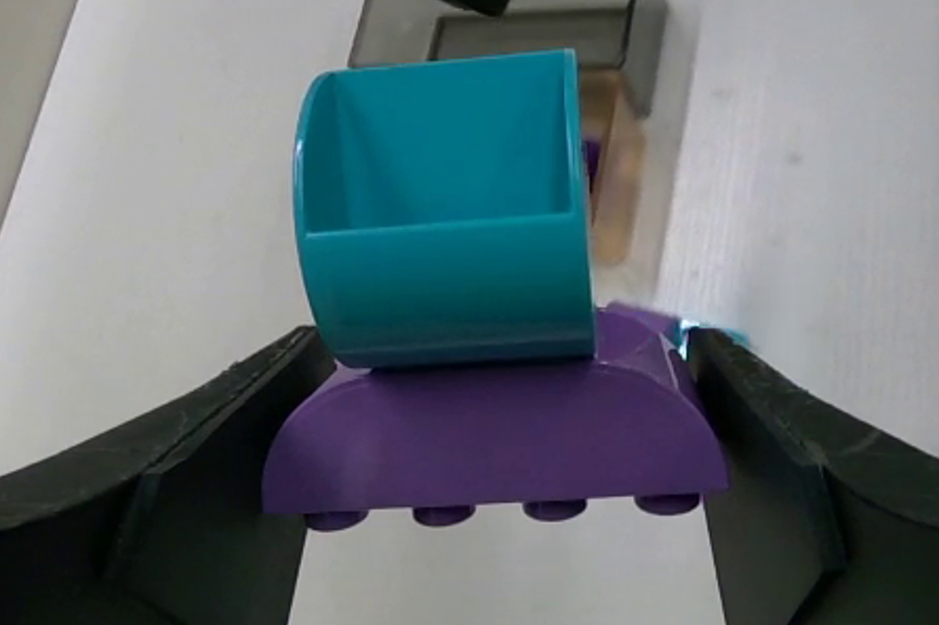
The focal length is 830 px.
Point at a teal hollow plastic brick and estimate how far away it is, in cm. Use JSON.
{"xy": [438, 179], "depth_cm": 10.1}
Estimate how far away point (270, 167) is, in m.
0.538
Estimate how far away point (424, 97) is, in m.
0.101
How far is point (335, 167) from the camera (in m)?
0.099
